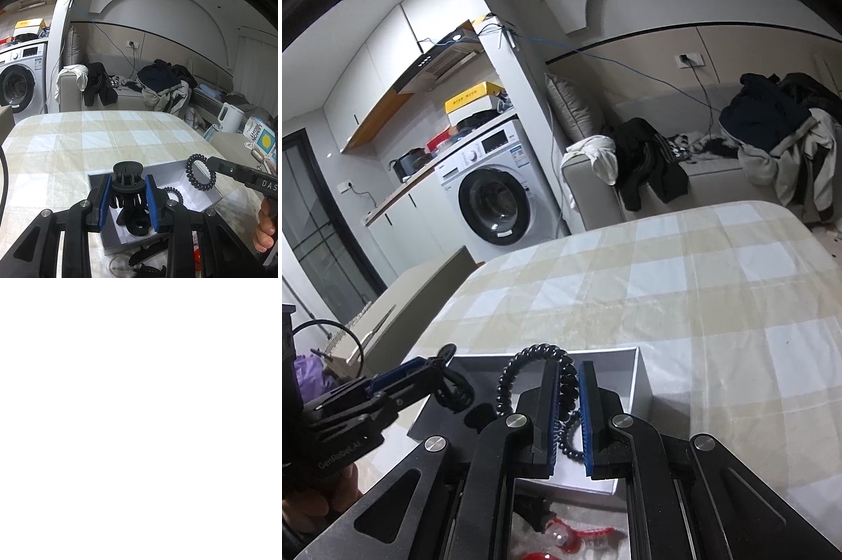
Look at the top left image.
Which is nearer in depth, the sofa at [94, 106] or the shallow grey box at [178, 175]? shallow grey box
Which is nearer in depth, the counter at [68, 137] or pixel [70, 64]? counter at [68, 137]
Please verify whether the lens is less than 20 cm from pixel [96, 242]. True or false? True
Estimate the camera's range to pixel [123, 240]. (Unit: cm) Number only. 14.2
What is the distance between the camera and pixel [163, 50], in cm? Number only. 167.1
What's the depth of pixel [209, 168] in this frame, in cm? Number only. 15.7
